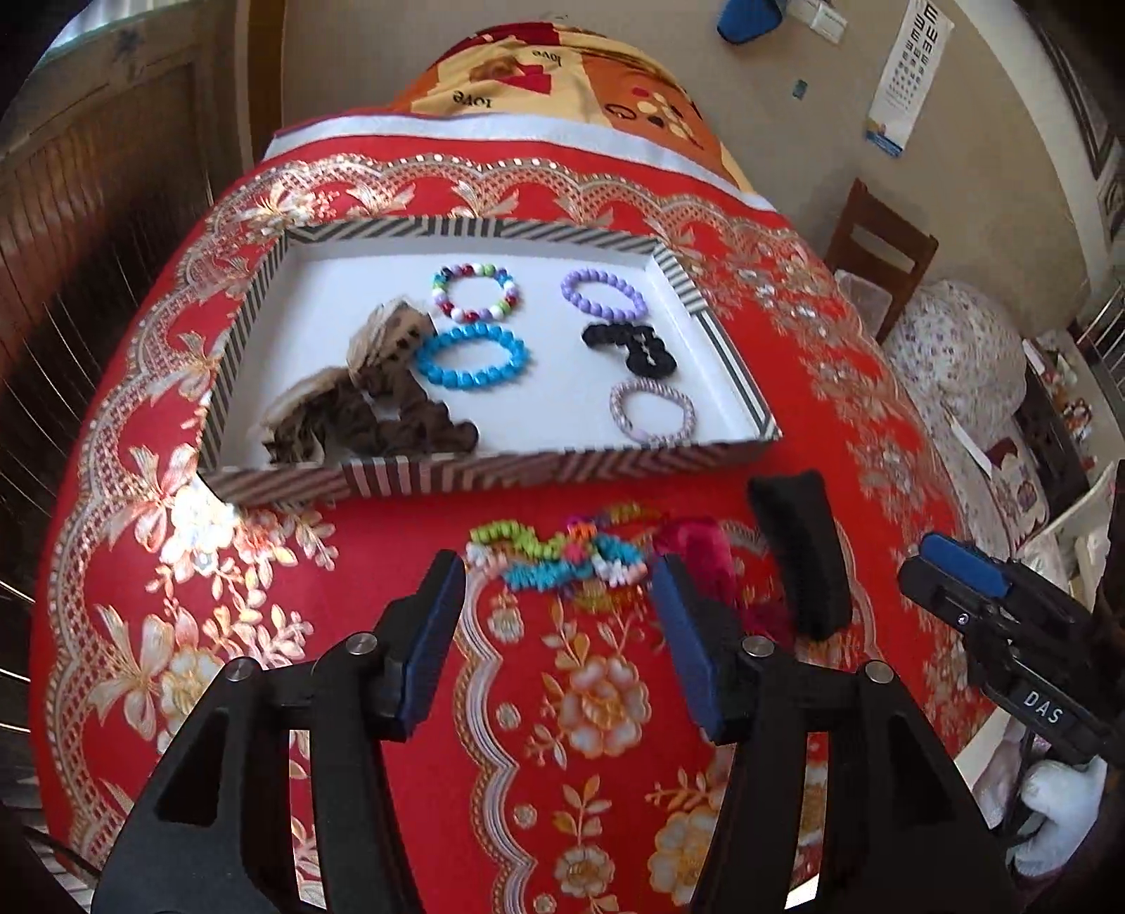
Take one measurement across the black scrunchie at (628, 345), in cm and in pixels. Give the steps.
Real size ≈ 6.5 cm
Edge pixels: (596, 323), (675, 370)
Size in the image = sqrt((675 - 596)^2 + (370 - 323)^2) = 92 px
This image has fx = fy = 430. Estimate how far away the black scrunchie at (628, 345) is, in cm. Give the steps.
Distance from the camera = focal length * real size / size in the image = 430 * 6.5 / 92 = 30.4 cm
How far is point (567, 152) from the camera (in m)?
0.418
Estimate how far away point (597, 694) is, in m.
0.183
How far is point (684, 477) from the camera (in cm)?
26.2
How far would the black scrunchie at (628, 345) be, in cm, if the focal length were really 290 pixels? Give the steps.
Distance from the camera = focal length * real size / size in the image = 290 * 6.5 / 92 = 20.5 cm
